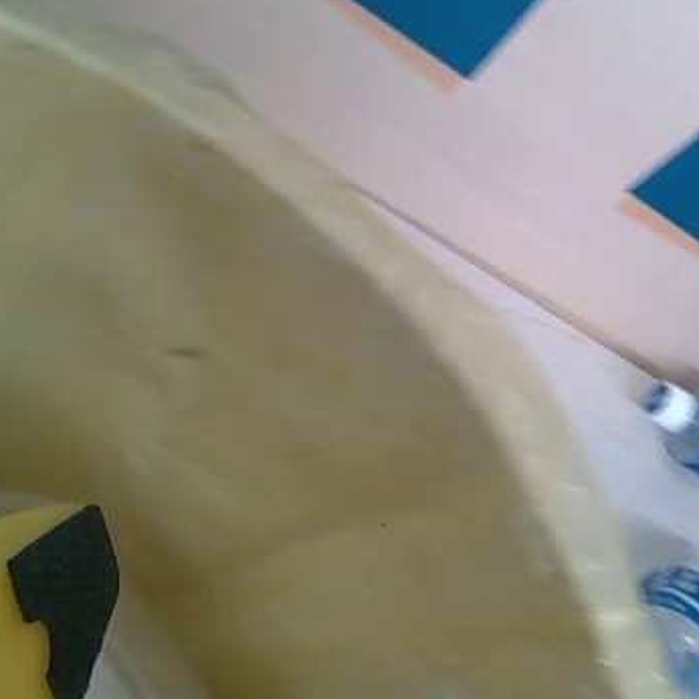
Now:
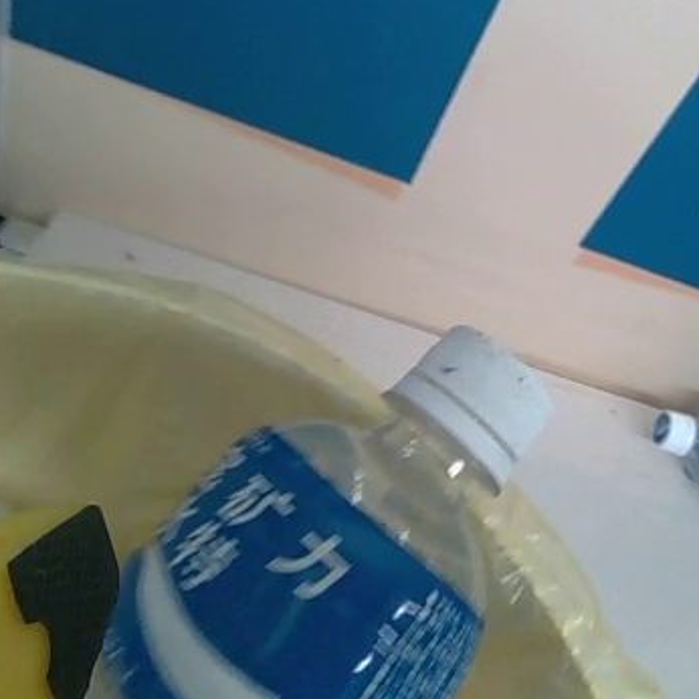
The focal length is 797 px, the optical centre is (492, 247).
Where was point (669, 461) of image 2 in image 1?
[654, 433]
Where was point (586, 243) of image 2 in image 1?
[635, 191]
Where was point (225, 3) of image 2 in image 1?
out of view
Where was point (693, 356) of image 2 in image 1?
out of view
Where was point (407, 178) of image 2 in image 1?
[465, 73]
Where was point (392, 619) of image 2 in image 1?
moved
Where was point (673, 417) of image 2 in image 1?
[673, 390]
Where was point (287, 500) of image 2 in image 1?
moved
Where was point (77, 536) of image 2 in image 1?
on the gripper
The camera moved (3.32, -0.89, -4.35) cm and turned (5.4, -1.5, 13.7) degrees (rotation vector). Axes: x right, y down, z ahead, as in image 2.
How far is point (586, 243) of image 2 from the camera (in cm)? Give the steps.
Same point in image 1: (635, 191)
Lens distortion: small
With the camera's turn undone = (635, 191) rotated by (-5.4, 1.5, -13.7) degrees = (647, 231)
Disparity in x = 647 - 586 = 61 px
Pixels from centre = 647 - 492 = 155 px
Depth = (focal length * move right - pixels from centre * move ahead) / disparity = (797 * 3.32 - 155 * (-4.35)) / 61 = (2646.04 - (-674.25)) / 61 = 3320.29 / 61 = 54.4 cm
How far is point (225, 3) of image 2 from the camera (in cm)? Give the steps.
Same point in image 1: out of view, so can't triangulate
Depth ~ 43.8 cm
